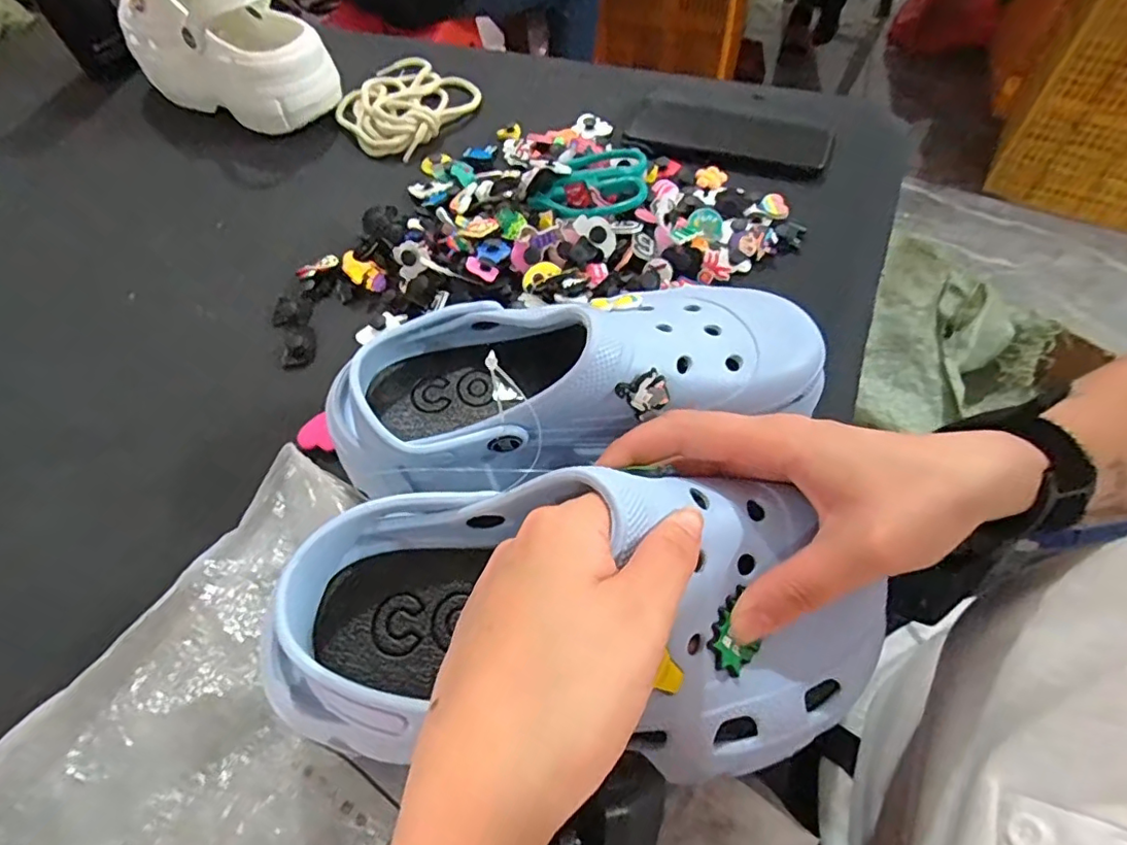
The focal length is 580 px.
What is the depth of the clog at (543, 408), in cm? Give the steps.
Edge pixels: (325, 409), (825, 371)
Physical span ≈ 26.0 cm
Apparent span = sqrt((825 - 325)^2 + (409 - 371)^2) = 501 px
Depth = focal length * physical span / apparent span = 580 * 26.0 / 501 = 30.1 cm
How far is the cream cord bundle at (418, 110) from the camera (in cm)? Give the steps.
Edge pixels: (363, 152), (463, 78)
Physical span ≈ 11.6 cm
Apparent span = sqrt((463 - 363)^2 + (152 - 78)^2) = 124 px
Depth = focal length * physical span / apparent span = 580 * 11.6 / 124 = 54.3 cm
